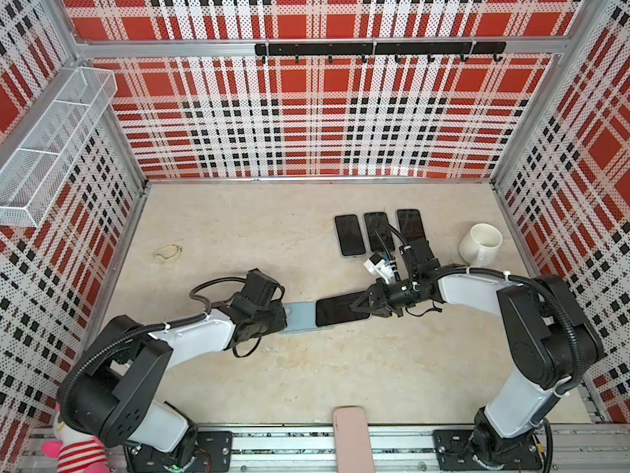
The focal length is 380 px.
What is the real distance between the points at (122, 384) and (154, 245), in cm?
67.3
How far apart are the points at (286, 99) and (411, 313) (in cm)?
65.4
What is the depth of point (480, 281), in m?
0.609
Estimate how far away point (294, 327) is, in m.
0.921
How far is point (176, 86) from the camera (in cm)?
101.0
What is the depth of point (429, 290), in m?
0.723
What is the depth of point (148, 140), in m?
1.150
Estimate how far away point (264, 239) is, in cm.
109.0
